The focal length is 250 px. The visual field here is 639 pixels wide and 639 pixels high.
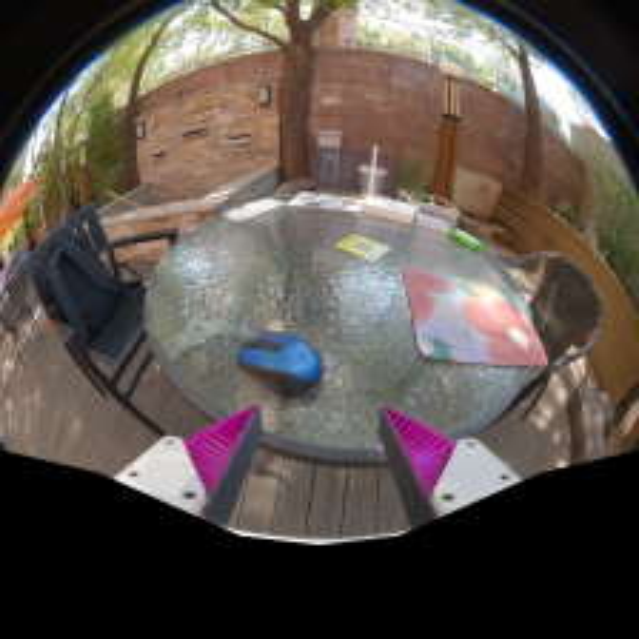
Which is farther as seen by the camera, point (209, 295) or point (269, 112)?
point (269, 112)

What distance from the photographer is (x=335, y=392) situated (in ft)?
0.821

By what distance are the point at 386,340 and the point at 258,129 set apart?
11.420ft

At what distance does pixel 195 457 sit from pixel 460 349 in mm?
321

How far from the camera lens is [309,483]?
76.5cm

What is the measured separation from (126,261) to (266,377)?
2.698 m

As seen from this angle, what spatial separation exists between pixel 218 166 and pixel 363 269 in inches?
141.85

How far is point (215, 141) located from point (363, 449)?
12.758 ft

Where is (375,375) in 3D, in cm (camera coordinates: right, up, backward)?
(6.1, -6.2, -26.7)

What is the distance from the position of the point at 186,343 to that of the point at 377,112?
3605mm

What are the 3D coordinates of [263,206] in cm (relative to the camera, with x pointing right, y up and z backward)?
(-16.0, 32.0, -65.1)

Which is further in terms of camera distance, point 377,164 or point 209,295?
point 377,164

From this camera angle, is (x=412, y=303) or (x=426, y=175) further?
(x=426, y=175)

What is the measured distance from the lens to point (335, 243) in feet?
1.602

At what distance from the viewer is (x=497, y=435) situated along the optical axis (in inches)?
34.48

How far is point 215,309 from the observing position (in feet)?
1.101

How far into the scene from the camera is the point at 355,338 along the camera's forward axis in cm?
30.6

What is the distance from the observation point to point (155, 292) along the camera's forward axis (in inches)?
14.13

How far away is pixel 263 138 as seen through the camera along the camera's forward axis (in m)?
2.605

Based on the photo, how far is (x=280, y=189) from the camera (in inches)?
97.78

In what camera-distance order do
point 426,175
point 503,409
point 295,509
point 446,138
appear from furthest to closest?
point 426,175 > point 446,138 > point 295,509 > point 503,409

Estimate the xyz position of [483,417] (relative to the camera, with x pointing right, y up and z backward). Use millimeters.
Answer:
(185, -112, -220)

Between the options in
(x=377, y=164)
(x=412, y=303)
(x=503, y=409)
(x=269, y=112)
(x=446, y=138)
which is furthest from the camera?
(x=269, y=112)
